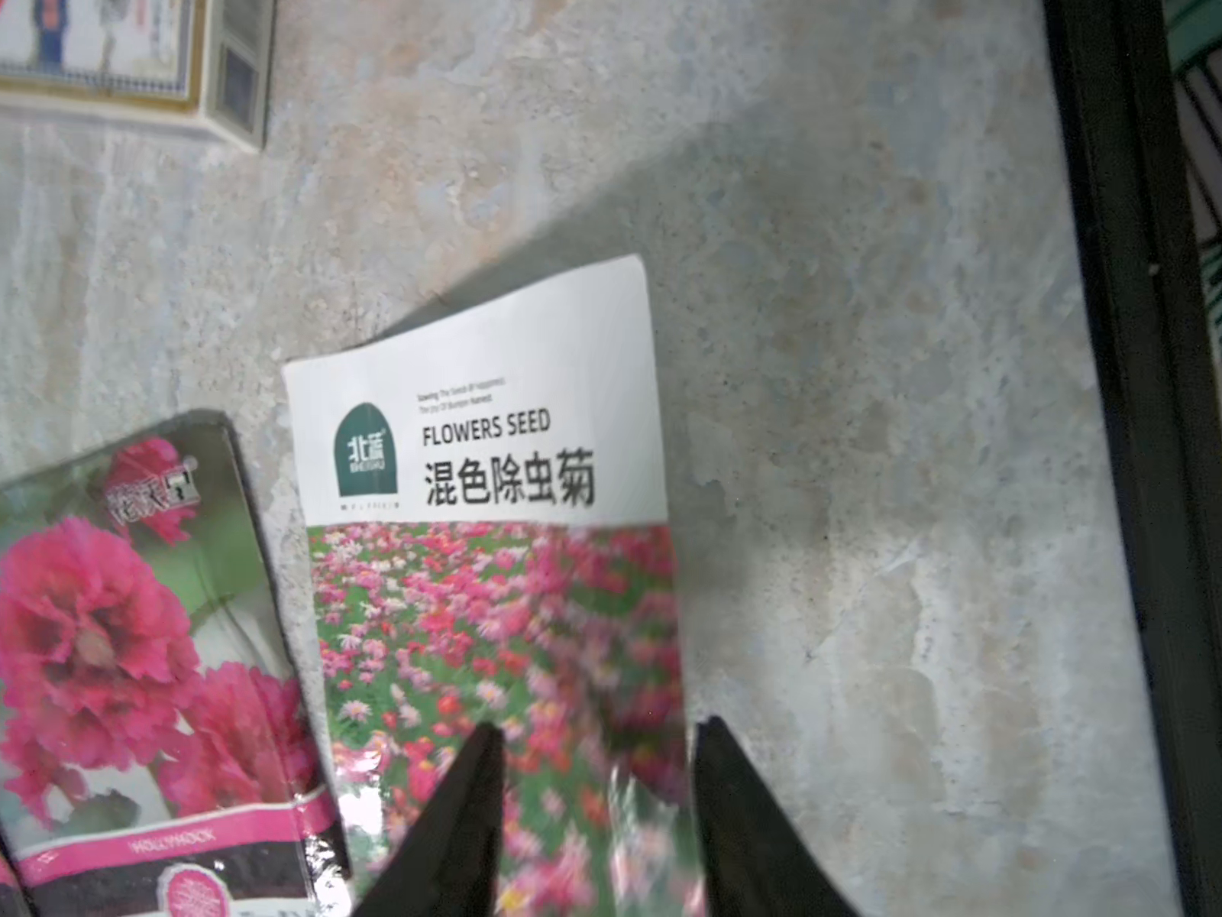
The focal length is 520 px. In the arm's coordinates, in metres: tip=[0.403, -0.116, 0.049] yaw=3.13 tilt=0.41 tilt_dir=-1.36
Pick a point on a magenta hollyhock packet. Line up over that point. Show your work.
Magenta hollyhock packet: at (133, 701)
Where the gripper would land: (604, 646)
Error right in the image ≈ -0.143 m
Error up in the image ≈ -0.024 m
Image right, in the arm's axes = (cos(yaw), sin(yaw)) = (cos(3.13), sin(3.13)) = (-1.000, 0.012)
Image up, in the arm's axes = (-sin(yaw), cos(yaw)) = (-0.012, -1.000)
Move = error right × image right + error up × image up = -0.143 × (-1.000, 0.012) + (-0.024) × (-0.012, -1.000) = (0.143, 0.022) m
Target = tip + move = (0.403, -0.116) + (0.143, 0.022) = (0.546, -0.094) m
Distance to move = √(0.143² + 0.022²) = 0.145 m
Lined up to begin with (within 0.02 m)? 0.145 ≥ 0.02, so no
